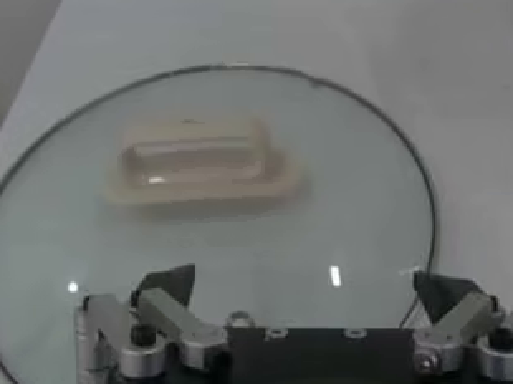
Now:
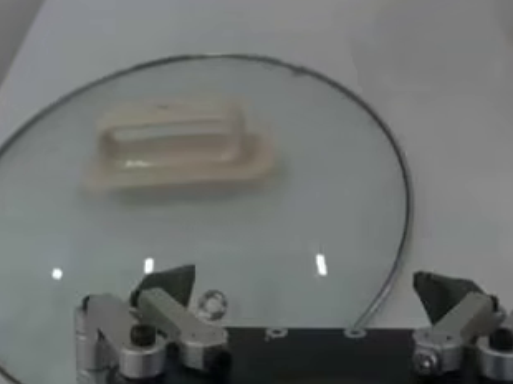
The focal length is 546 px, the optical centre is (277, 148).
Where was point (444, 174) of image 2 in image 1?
[468, 190]
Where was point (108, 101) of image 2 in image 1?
[126, 113]
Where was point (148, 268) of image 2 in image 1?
hidden
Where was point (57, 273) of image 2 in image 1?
[73, 287]
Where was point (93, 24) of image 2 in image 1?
[109, 33]
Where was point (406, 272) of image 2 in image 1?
hidden
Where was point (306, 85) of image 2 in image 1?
[326, 97]
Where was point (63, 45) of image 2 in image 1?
[80, 55]
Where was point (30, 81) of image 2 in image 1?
[47, 92]
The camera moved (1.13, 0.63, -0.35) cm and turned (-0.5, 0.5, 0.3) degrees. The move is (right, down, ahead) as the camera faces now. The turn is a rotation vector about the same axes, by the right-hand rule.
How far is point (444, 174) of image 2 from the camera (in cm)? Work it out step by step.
Match in image 1: (468, 190)
Lens distortion: small
Without the rotation = (468, 190) rotated by (0.5, -0.5, -0.3) degrees = (463, 184)
Shift in x = 463 - 444 = 19 px
Pixels from centre = 463 - 277 = 186 px
Depth = (focal length * move right - pixels from centre * move ahead) / shift = (546 * 1.13 - 186 * (-0.35)) / 19 = (616.98 - (-65.1)) / 19 = 682.08 / 19 = 35.9 cm
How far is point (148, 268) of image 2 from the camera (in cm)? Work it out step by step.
Match in image 1: hidden, so can't triangulate
Depth by eye ~ 30.9 cm
